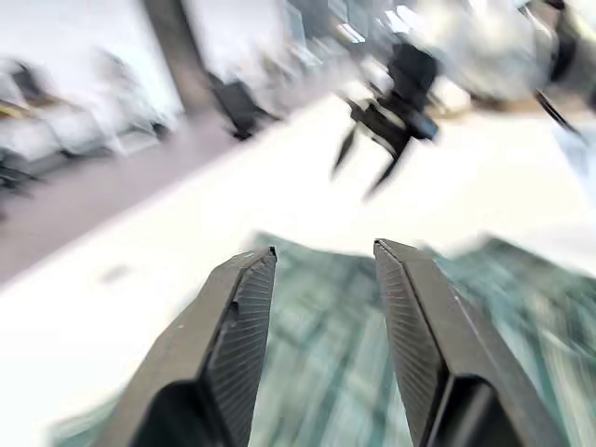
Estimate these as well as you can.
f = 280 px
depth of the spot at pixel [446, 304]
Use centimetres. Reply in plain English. Along the camera's viewing axis, the spot at pixel [446, 304] is 6 cm out.
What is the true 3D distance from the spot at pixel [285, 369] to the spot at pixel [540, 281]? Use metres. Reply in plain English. The straight-line distance between the spot at pixel [285, 369] and the spot at pixel [540, 281] is 0.29 m.
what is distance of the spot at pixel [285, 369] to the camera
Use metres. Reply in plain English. The spot at pixel [285, 369] has a depth from the camera of 0.25 m.
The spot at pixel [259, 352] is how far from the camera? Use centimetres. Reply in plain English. The z-distance from the camera to the spot at pixel [259, 352] is 8 cm.
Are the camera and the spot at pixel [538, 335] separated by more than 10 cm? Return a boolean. True
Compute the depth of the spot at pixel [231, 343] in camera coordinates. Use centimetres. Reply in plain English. The spot at pixel [231, 343] is at a depth of 6 cm.
